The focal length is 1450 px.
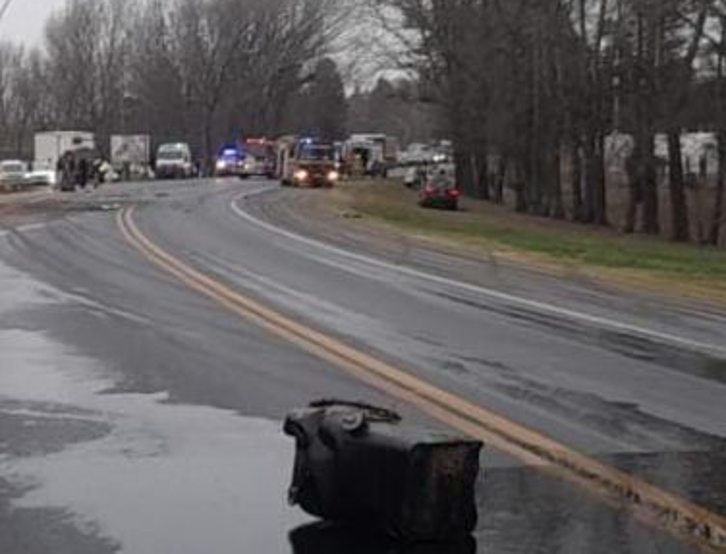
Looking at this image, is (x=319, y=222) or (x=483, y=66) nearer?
(x=319, y=222)

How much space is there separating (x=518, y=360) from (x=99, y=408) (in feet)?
13.3

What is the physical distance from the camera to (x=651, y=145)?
54231 mm

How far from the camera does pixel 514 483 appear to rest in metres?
7.77

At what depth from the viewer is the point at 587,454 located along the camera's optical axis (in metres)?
8.49

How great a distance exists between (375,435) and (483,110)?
59.9m

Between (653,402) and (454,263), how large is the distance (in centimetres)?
1463

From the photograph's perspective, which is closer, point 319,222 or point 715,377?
point 715,377

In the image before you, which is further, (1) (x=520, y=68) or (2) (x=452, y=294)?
(1) (x=520, y=68)

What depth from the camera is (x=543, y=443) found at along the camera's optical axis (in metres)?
8.81

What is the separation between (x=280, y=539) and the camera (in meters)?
6.67

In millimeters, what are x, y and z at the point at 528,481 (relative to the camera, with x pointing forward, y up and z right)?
(7816, -1083, 869)

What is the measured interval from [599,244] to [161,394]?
2226cm

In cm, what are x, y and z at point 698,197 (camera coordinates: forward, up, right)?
(6050, 324, 1359)

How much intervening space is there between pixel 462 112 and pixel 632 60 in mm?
15138

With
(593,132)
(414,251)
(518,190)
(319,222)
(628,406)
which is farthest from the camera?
(518,190)

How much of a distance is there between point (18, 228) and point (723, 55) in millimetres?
25939

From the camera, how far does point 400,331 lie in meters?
14.6

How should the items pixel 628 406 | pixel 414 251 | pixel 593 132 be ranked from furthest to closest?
pixel 593 132 → pixel 414 251 → pixel 628 406

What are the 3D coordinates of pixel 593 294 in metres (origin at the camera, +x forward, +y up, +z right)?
(19.99, -0.23, 3.10)

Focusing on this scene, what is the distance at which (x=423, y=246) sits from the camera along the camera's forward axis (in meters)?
29.6

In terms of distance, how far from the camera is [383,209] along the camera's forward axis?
140 feet

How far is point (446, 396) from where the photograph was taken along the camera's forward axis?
10.4m
